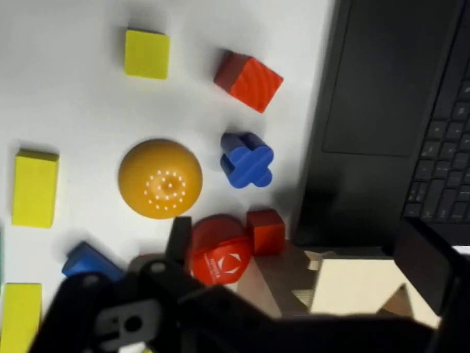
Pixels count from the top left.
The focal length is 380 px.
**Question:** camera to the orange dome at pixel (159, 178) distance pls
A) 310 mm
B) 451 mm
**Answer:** A)

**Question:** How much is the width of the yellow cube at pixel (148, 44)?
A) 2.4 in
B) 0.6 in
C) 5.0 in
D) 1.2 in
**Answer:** D)

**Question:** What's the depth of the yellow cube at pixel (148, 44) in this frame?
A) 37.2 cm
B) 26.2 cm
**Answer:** B)

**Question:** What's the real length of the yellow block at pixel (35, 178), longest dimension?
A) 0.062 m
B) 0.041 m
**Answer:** A)

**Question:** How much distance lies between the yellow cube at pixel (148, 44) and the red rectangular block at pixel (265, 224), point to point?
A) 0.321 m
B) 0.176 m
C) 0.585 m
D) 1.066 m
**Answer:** B)

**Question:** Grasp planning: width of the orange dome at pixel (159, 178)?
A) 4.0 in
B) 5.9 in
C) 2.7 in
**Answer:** C)

